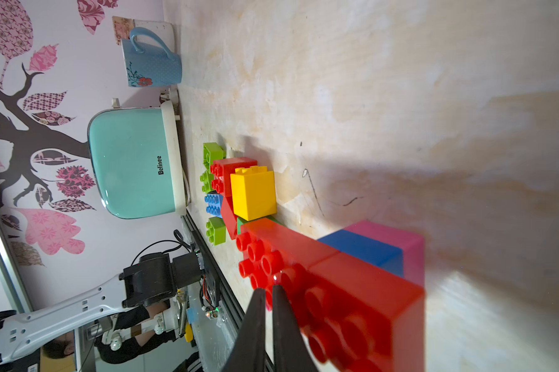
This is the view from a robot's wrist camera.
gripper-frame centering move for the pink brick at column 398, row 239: 60 mm right; 21 mm up
